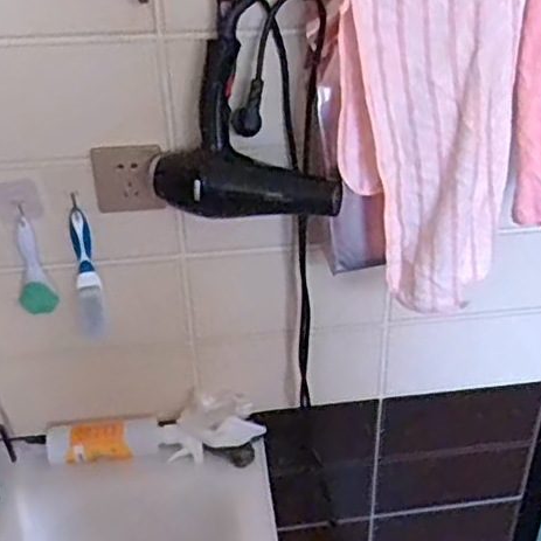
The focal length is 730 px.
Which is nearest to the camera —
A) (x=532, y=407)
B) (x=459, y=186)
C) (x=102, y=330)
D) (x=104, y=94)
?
(x=459, y=186)

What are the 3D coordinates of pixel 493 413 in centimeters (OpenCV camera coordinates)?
(39.9, 25.5, 128.8)

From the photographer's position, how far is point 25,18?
849 mm

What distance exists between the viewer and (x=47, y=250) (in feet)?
3.25

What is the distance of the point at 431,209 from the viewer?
32.87 inches

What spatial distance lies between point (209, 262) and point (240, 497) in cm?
36.9

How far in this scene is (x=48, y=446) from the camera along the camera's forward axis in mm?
1130

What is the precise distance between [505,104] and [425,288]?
22.6cm

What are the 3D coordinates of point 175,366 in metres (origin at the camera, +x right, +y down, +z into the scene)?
(-0.146, 0.149, 1.142)

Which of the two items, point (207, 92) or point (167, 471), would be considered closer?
point (207, 92)

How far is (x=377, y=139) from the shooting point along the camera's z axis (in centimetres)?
80.9

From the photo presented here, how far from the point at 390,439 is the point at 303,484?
18.0 centimetres

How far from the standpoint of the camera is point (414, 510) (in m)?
1.41

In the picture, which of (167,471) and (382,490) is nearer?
(167,471)

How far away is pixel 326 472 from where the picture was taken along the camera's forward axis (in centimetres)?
131.4

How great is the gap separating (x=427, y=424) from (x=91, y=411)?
0.57 meters

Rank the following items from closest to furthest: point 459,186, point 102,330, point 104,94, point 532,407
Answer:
point 459,186
point 104,94
point 102,330
point 532,407

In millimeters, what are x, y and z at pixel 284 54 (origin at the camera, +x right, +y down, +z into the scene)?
(18, -264, 904)

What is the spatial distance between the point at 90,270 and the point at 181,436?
1.033ft

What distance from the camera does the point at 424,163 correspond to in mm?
815

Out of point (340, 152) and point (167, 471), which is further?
point (167, 471)

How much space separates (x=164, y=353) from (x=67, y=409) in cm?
17.6

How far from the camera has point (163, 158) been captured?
916 mm
